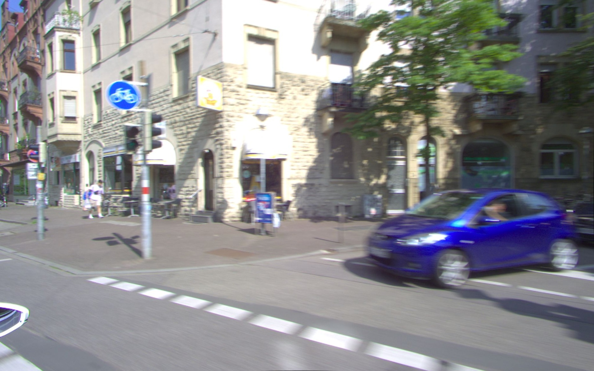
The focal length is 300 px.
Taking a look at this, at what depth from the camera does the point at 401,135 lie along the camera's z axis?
1442 cm

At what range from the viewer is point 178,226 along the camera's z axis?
416 inches

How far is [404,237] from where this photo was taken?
461 cm

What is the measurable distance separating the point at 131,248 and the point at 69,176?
19371mm

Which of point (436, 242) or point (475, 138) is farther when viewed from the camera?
point (475, 138)

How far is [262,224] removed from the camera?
9232 millimetres

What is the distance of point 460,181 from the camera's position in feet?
48.5

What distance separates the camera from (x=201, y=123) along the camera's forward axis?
1240 centimetres

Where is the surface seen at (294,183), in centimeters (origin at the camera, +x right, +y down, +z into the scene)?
(-11, -32, 1266)

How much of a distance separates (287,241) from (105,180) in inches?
590

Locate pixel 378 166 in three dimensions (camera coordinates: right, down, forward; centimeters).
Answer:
(373, -108, 1395)

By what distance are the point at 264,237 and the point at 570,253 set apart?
667cm

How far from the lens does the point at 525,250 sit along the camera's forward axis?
488 cm

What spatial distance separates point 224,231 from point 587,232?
9.67 meters

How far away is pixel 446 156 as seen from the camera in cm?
1469

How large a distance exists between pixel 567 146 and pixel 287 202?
1614 cm

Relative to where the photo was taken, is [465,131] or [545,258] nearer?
[545,258]

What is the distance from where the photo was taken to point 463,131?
1472 centimetres

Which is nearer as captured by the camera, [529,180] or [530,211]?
[530,211]

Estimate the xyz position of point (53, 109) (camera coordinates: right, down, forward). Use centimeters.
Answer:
(-1641, -532, 2049)

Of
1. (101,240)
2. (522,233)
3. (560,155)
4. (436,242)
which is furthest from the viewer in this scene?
(560,155)

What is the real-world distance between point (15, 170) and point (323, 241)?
3732 cm

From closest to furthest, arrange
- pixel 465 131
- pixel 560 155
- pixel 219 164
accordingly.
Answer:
pixel 219 164
pixel 465 131
pixel 560 155
